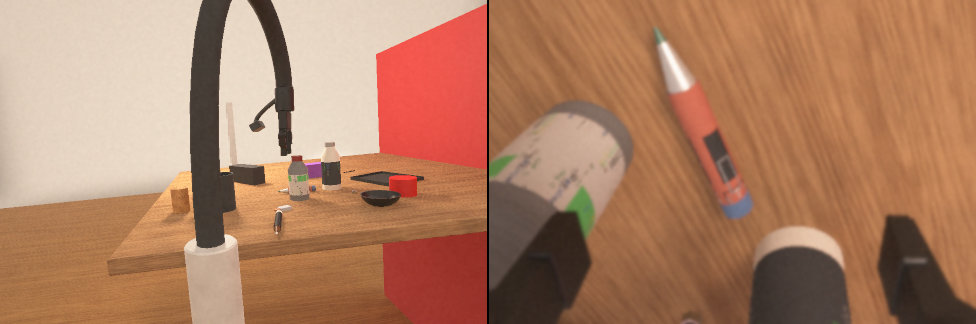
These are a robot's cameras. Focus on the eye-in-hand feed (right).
Verify: TCP axis passes within 5 cm of the bottle at (517,204). Reply YES or NO.
NO
Could you work out how far sideways the hand must move to line up with the marker (centimeters)? Answer in a sentence.
The left/right gap between the gripper fingers and the marker measures 2.2 cm to the left.
Wrist camera view: which way, up or down, to aim the gripper at the nut? Answer in a sentence.
In the gripper's camera frame, the direction toward the nut is down.
